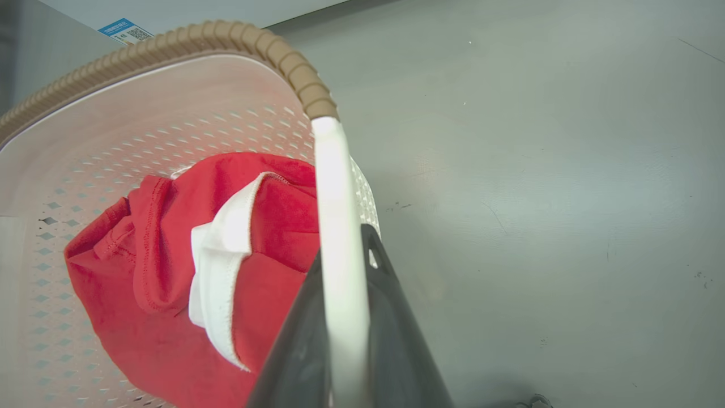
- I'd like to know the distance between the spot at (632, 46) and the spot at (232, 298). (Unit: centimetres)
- Around 47.9 cm
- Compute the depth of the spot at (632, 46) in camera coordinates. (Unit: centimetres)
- Around 30.6 cm
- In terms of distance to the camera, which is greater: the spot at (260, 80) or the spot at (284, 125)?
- The spot at (284, 125)
